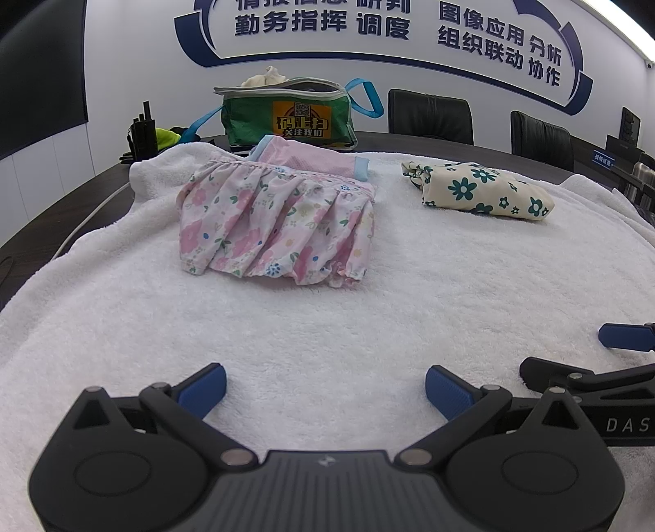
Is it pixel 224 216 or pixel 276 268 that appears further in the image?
pixel 224 216

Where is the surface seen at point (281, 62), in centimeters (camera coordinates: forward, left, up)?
(184.7, 35.8, 183.1)

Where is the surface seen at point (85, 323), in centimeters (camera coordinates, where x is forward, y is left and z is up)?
(17.0, 17.7, -2.0)

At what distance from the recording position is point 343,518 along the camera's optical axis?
0.041m

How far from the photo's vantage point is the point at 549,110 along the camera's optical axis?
193.8 cm

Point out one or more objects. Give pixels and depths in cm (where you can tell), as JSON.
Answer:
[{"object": "pink floral skirt", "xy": [278, 228], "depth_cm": 22.2}, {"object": "dark table", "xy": [49, 213]}, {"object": "white towel", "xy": [328, 327], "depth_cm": 18.0}, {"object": "green zip bag", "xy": [286, 114], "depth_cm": 53.3}]

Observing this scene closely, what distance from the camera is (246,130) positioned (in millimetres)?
552

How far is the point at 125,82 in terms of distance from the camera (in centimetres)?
165.7

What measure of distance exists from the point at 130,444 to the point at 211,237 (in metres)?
0.193

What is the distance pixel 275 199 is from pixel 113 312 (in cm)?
15.0

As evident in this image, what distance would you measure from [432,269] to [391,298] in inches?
2.18

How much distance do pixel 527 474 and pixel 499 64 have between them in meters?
3.056

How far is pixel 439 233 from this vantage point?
0.283m

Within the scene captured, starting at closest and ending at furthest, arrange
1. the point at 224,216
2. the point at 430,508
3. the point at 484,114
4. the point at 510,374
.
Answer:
the point at 430,508, the point at 510,374, the point at 224,216, the point at 484,114

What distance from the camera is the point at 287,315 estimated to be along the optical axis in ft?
0.615

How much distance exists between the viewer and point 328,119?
54.1 cm

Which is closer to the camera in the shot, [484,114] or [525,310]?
[525,310]

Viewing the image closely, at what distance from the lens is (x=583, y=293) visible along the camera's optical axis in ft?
0.703
